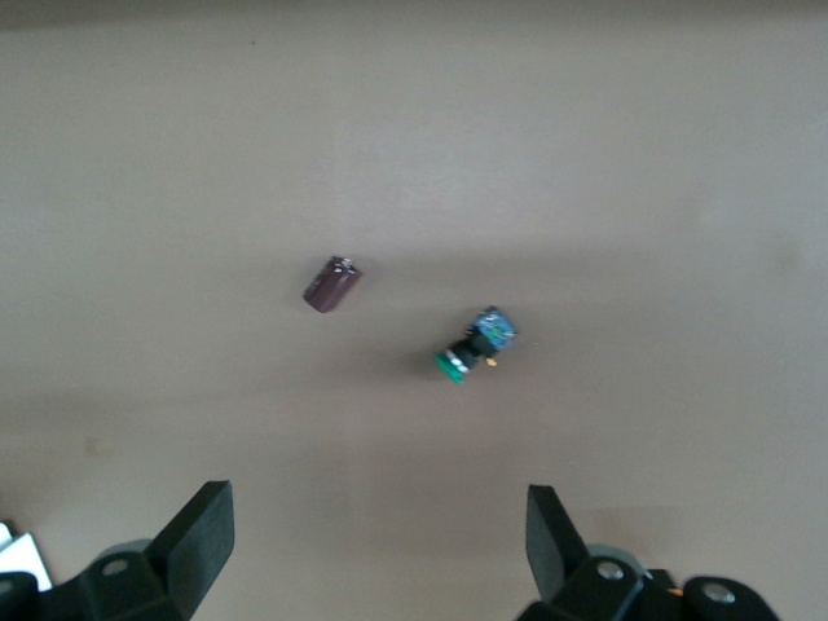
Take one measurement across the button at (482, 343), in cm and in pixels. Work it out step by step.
True size ~ 7.9 cm
Edges: (448, 376), (508, 320)
Apparent size = sqrt((508 - 448)**2 + (376 - 320)**2) = 82 px
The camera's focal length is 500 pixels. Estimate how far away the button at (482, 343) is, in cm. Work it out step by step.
Depth = focal length * true size / apparent size = 500 * 7.9 / 82 = 48.2 cm
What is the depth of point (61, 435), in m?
0.535
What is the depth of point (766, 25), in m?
0.439
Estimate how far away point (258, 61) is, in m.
0.458
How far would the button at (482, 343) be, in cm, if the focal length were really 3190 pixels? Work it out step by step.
Depth = focal length * true size / apparent size = 3190 * 7.9 / 82 = 307.3 cm
